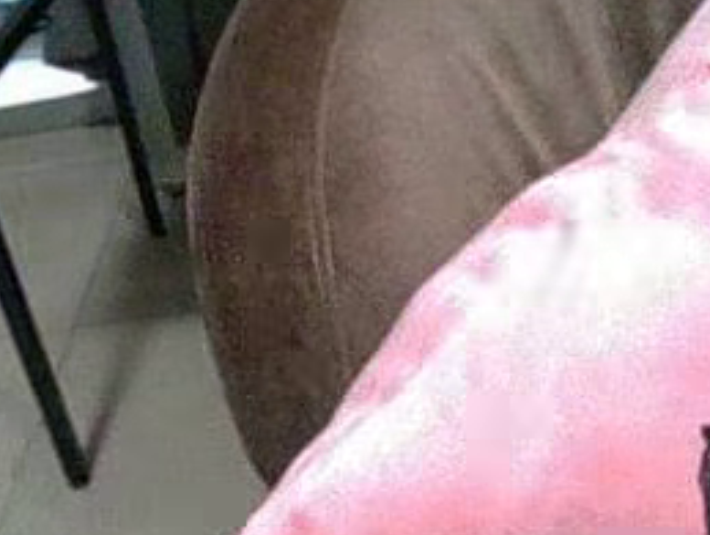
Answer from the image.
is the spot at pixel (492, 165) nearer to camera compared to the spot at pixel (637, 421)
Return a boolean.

false

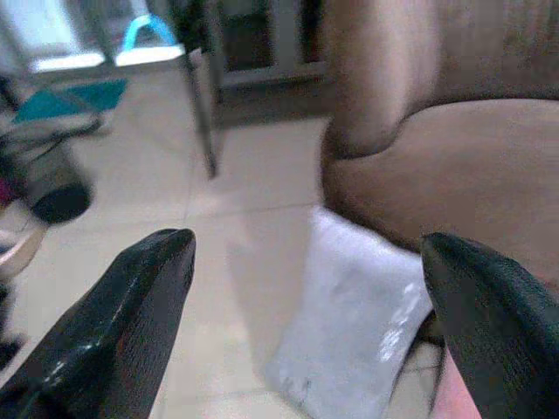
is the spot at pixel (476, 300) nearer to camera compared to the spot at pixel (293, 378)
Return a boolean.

true

